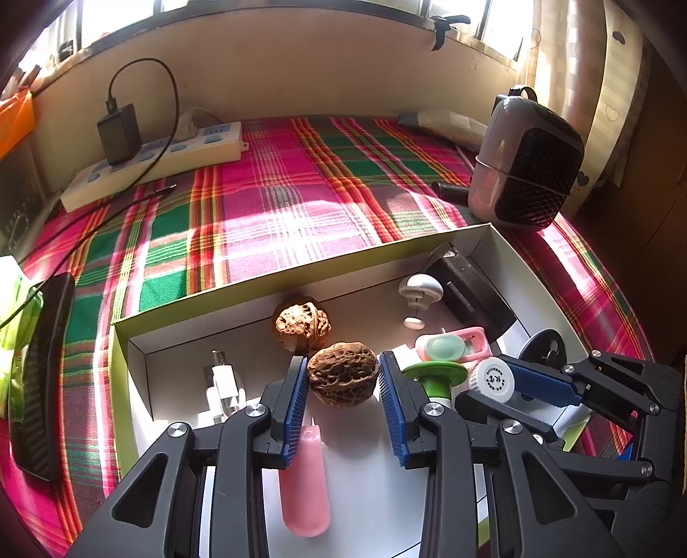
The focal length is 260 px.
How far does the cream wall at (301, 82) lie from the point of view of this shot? About 30.8 centimetres.
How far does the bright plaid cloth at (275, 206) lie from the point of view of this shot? About 20.2 centimetres.
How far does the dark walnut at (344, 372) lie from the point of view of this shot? About 10.5 centimetres.
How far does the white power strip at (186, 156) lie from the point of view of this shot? About 21.9 centimetres.
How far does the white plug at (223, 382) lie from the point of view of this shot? About 10.4 centimetres.
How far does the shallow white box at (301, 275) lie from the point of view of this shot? About 12.8 centimetres.
